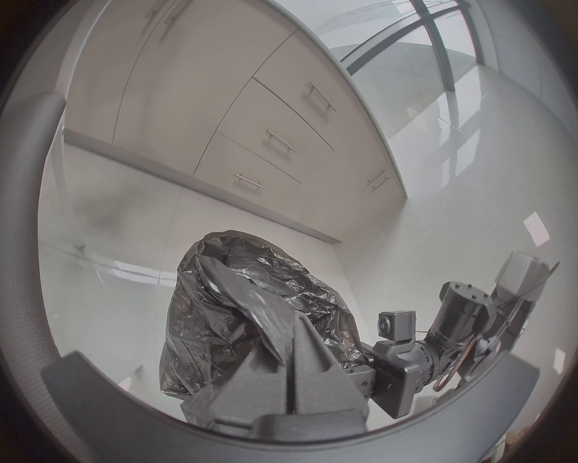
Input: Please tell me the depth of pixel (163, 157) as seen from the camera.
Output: It's roughly 0.475 m from the lens.
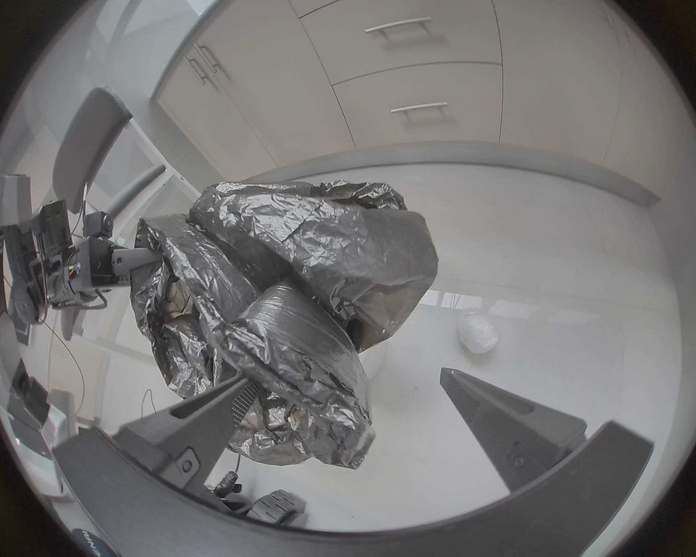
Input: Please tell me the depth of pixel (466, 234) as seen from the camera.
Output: It's roughly 0.407 m from the lens.
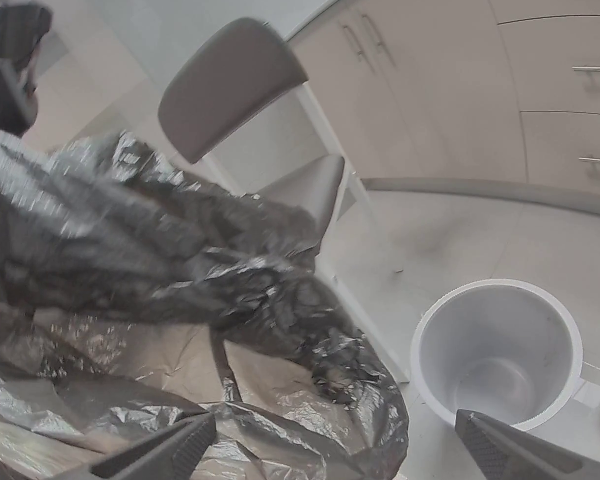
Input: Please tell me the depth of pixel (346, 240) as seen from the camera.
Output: It's roughly 1.100 m from the lens.
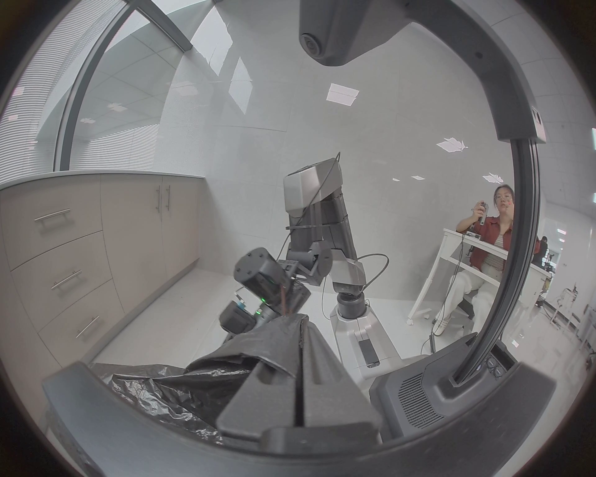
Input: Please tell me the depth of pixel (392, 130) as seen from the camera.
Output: It's roughly 0.975 m from the lens.
